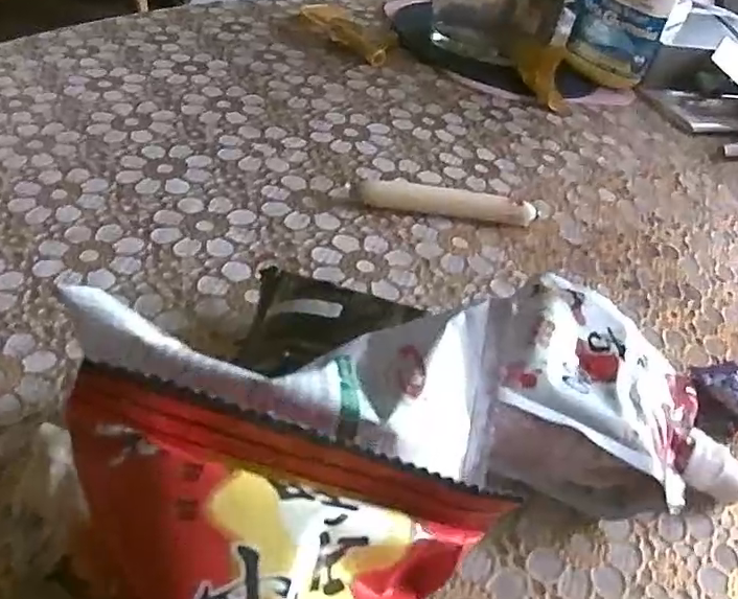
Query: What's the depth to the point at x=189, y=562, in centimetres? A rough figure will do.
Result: 13 cm
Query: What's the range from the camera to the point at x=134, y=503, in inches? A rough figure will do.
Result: 5 in
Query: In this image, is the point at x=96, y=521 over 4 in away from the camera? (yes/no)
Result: Yes
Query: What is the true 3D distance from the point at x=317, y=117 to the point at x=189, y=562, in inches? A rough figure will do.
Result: 12 in
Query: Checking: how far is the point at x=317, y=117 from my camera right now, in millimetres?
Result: 391 mm
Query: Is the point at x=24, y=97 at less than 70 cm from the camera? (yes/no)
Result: Yes
